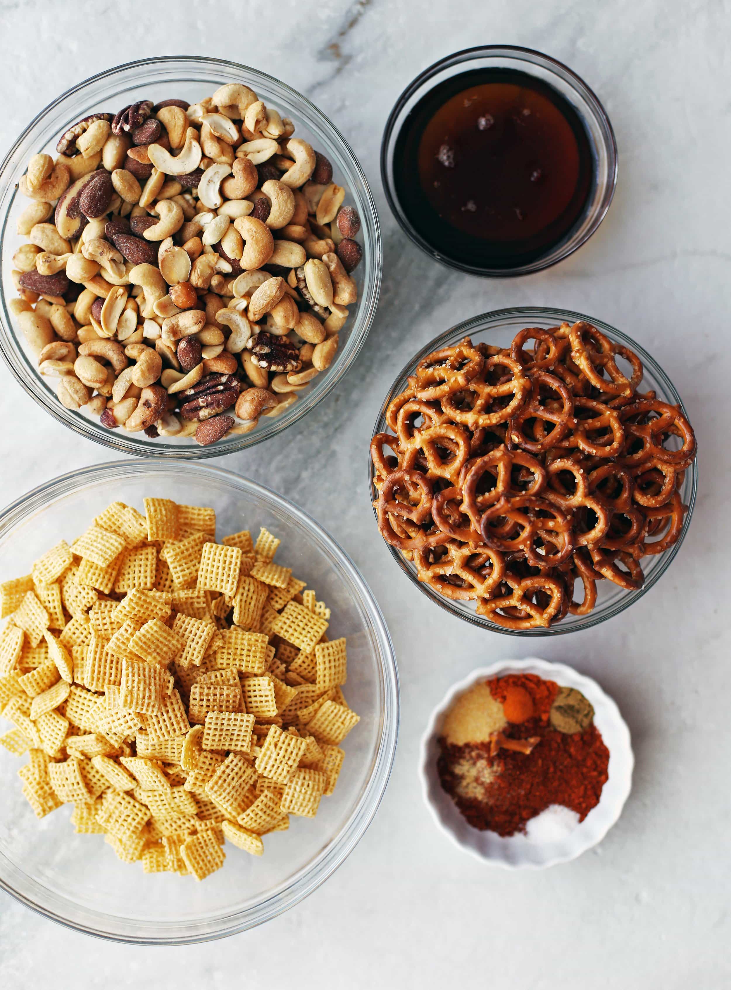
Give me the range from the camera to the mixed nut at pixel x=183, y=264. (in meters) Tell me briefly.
0.414 m, roughly.
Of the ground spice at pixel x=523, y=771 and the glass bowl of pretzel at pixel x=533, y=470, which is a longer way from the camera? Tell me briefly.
My answer is the ground spice.
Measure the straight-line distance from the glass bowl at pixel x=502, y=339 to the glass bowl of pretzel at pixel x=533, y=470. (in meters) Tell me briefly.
Close to 0.118 m.
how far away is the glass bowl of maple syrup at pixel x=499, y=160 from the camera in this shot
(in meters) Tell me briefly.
The glass bowl of maple syrup at pixel x=499, y=160 sits about 0.446 m away.
